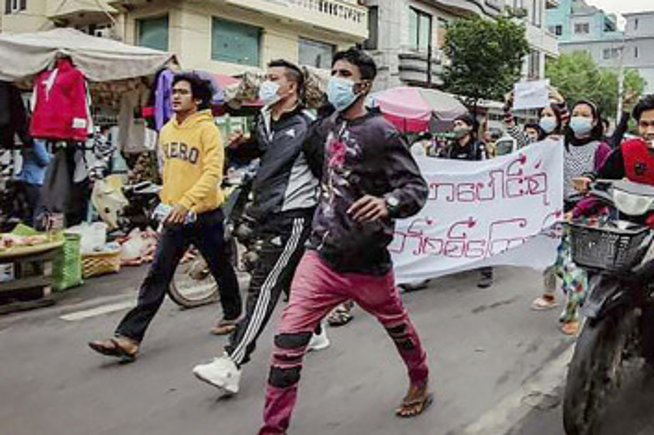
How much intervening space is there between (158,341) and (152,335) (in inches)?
6.7

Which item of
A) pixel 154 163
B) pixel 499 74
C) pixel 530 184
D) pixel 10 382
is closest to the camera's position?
pixel 10 382

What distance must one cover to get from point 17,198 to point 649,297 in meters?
8.26

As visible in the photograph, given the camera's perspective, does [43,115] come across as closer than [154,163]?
Yes

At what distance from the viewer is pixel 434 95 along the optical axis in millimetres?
14937

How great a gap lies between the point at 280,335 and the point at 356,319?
8.22 ft

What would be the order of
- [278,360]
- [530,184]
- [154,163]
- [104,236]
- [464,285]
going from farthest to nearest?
[154,163]
[104,236]
[464,285]
[530,184]
[278,360]

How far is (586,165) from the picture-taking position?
5164 millimetres

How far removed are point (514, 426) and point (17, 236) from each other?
17.9ft

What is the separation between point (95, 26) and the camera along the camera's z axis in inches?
850

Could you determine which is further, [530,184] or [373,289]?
[530,184]

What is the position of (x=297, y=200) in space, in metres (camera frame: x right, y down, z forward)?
(-0.17, -0.11, 3.75)

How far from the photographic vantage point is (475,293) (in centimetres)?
596

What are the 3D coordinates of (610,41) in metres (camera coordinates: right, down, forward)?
(31.01, -19.30, 57.99)

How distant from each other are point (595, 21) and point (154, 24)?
56.3m

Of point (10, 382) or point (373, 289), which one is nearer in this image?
point (373, 289)

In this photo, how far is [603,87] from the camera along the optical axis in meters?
38.5

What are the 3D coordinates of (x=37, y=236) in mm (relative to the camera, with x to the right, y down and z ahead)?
(-2855, 161, 6517)

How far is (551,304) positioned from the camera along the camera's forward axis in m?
5.27

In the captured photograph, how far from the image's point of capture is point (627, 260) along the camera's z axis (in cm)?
266

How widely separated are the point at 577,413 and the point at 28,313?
197 inches

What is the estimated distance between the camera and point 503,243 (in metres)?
5.32

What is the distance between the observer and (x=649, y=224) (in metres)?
3.10
